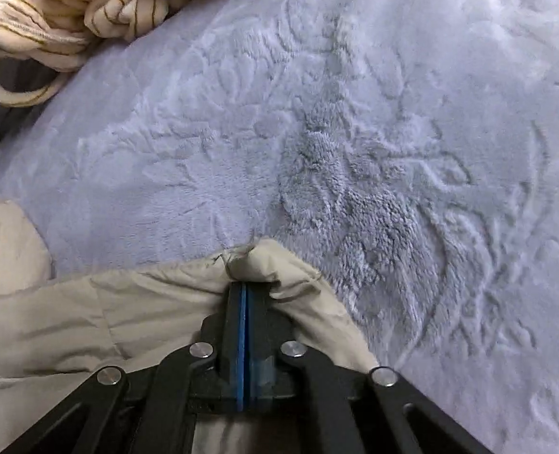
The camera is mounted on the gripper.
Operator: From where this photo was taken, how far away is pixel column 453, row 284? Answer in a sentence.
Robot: The depth of pixel column 453, row 284 is 0.074 m.
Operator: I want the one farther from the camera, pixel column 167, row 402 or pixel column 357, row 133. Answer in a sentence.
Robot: Of the pair pixel column 167, row 402 and pixel column 357, row 133, the one farther out is pixel column 357, row 133.
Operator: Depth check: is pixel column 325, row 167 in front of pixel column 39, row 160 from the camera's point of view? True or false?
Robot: true
